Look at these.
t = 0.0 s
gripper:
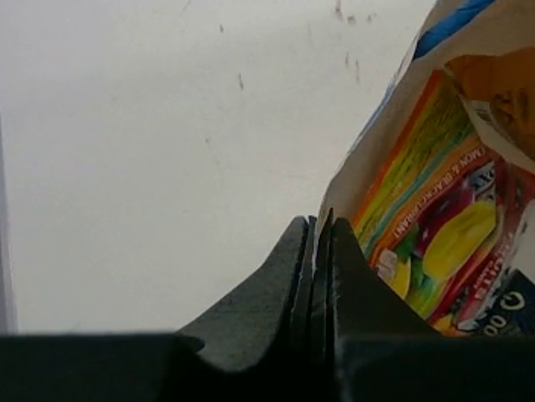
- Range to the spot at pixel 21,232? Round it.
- About 0.51 meters.
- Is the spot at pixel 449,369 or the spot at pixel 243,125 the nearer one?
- I'd say the spot at pixel 449,369.
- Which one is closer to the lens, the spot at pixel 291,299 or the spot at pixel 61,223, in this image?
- The spot at pixel 291,299 is in front.
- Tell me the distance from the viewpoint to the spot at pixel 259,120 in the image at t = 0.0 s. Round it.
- Looks like 0.45 meters.
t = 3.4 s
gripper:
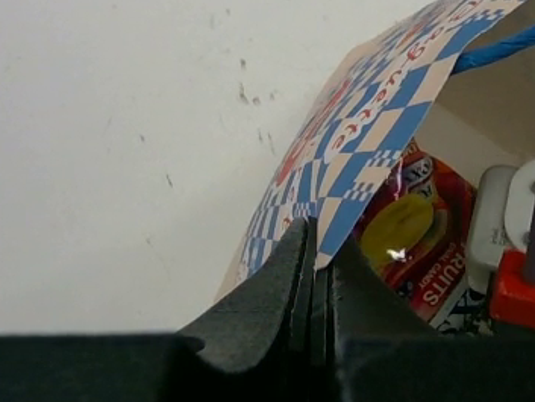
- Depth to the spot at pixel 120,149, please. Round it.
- Estimated at 0.53 meters.
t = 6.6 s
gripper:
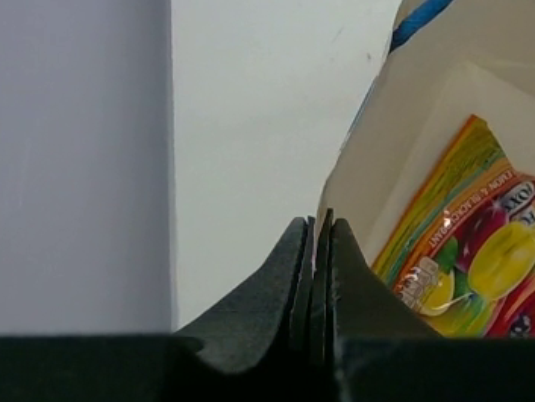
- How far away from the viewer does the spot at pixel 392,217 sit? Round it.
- Depth: 0.36 meters.
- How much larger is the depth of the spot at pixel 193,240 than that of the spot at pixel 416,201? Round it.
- About 0.18 meters.
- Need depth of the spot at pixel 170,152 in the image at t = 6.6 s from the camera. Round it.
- Close to 0.58 meters.
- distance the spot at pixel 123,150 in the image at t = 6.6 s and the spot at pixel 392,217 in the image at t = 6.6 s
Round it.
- That's roughly 0.30 meters.
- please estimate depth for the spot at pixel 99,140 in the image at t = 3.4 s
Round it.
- Looks like 0.54 meters.
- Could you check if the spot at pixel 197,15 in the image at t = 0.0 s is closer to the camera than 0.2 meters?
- Nope
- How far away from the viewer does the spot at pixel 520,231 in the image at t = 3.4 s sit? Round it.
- Estimated at 0.18 meters.
